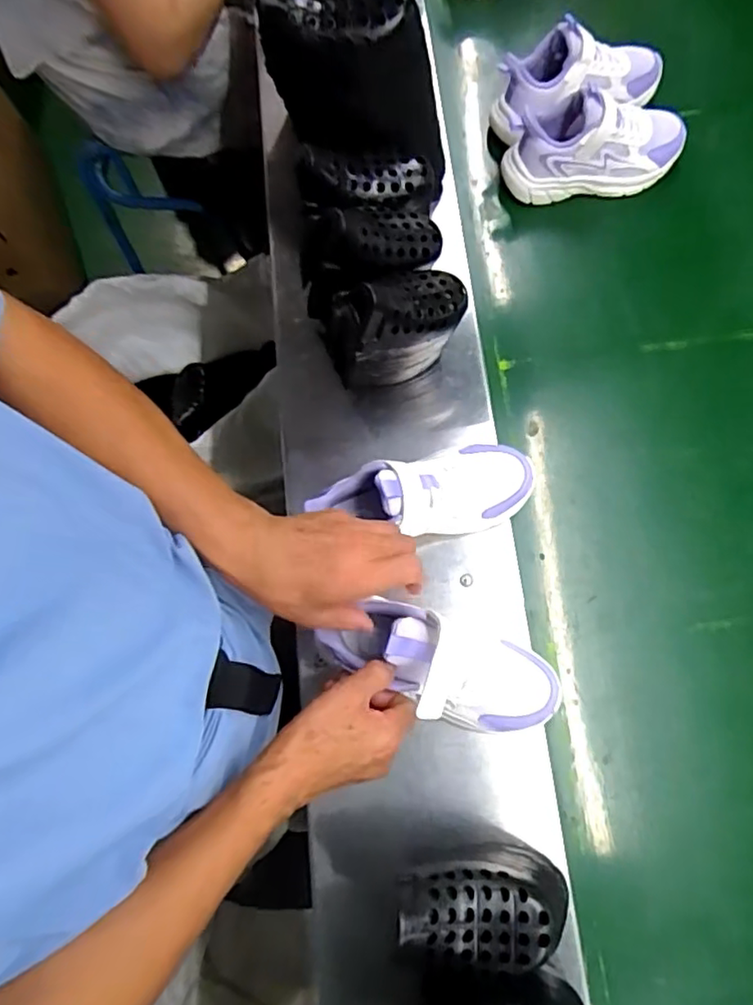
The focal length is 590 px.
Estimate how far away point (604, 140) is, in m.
0.68
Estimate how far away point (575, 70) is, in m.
0.71
